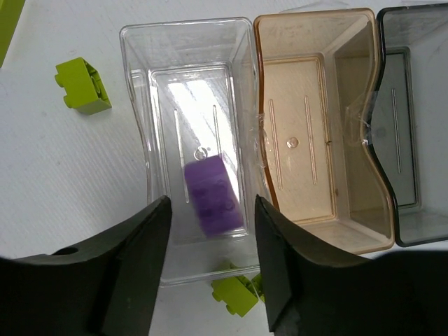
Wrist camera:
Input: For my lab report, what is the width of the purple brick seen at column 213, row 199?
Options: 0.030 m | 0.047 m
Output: 0.030 m
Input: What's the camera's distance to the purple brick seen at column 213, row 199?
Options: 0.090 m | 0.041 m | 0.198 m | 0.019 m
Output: 0.198 m
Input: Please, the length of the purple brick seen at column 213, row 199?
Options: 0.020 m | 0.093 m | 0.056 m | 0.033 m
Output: 0.056 m
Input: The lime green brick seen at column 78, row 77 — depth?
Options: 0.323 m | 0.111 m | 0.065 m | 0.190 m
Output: 0.190 m
